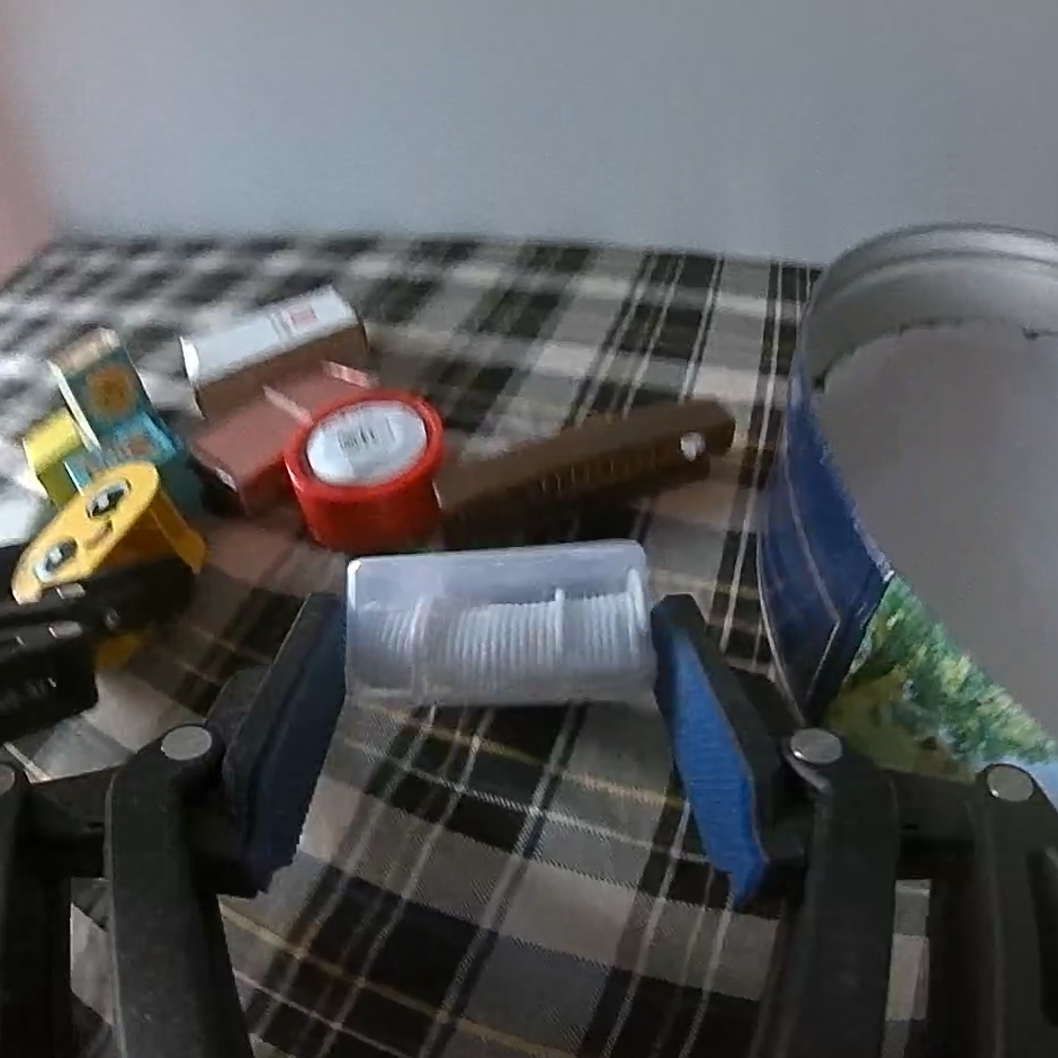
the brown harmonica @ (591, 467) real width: 23 millimetres.
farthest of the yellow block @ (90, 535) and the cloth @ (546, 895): The yellow block.
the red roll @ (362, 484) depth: 205 millimetres.
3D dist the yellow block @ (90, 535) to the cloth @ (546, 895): 162 millimetres.
